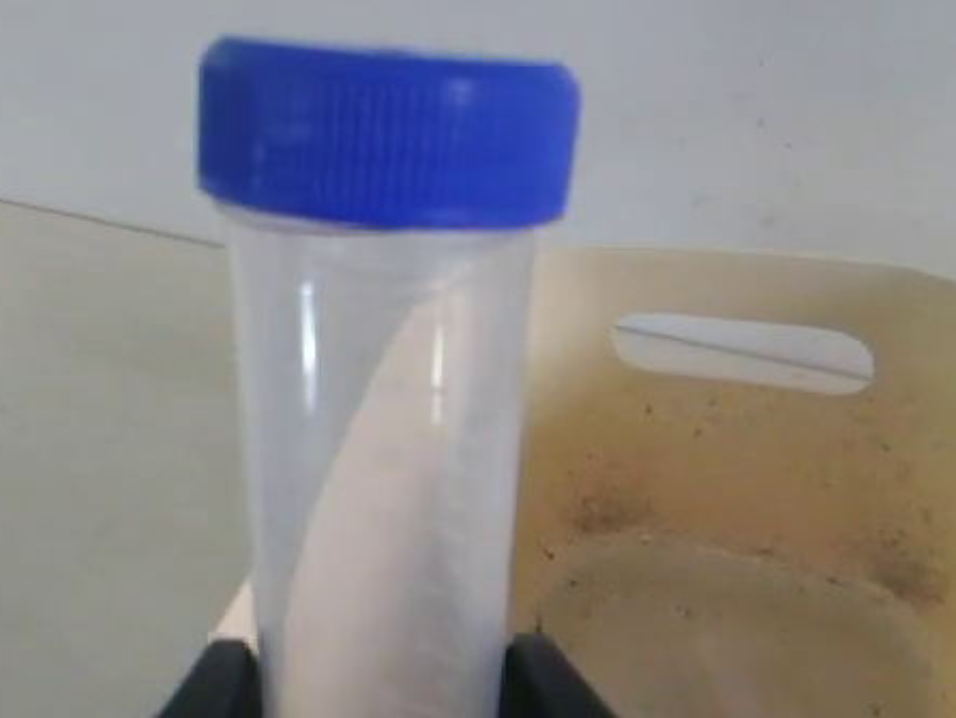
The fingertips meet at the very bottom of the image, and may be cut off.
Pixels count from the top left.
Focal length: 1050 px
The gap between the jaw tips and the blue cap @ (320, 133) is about 6.7cm.
